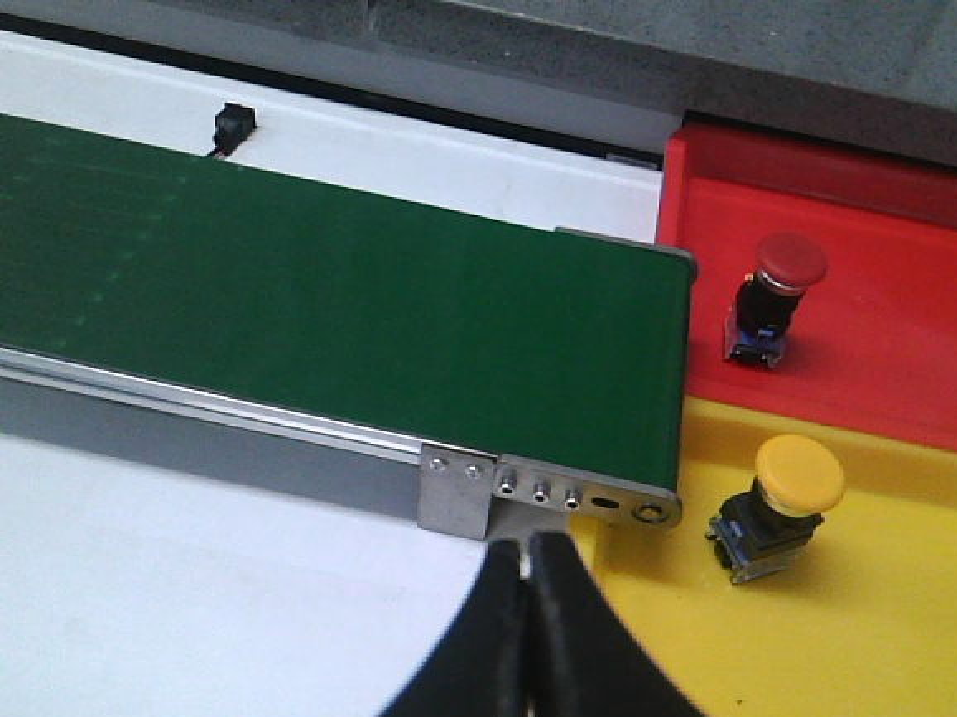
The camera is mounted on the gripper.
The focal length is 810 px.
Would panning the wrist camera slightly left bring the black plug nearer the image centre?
Yes.

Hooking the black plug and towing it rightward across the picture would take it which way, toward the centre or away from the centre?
Toward the centre.

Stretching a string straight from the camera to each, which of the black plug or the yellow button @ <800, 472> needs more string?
The black plug.

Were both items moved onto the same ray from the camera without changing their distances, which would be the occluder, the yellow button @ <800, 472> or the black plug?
The yellow button.

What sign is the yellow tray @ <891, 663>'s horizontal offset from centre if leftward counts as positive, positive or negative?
Negative.

